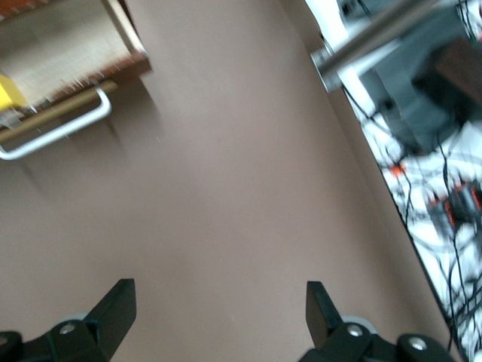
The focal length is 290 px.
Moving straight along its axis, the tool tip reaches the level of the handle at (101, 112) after 27.5 cm.
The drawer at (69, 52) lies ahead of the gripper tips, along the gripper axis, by 29.8 cm.
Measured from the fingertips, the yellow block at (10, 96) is 41.8 cm away.
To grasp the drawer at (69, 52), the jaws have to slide left.
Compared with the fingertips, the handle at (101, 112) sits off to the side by 19.2 cm left.
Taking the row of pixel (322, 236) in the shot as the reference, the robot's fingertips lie below it.
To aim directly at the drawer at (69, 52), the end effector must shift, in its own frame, up.
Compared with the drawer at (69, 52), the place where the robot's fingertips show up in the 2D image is lower.
